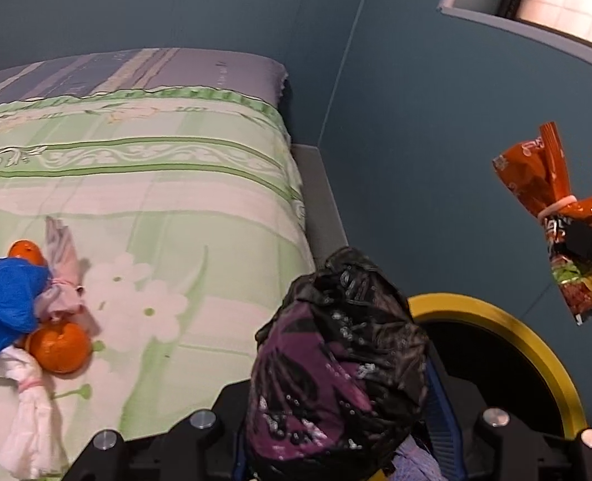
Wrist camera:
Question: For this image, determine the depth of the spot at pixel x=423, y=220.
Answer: 29.7 inches

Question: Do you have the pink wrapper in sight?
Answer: yes

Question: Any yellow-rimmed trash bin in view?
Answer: yes

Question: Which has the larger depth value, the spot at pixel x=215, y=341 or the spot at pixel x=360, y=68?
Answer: the spot at pixel x=360, y=68

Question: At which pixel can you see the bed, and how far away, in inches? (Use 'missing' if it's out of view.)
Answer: x=153, y=180, 17.3 inches

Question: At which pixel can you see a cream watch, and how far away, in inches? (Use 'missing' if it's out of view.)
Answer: missing

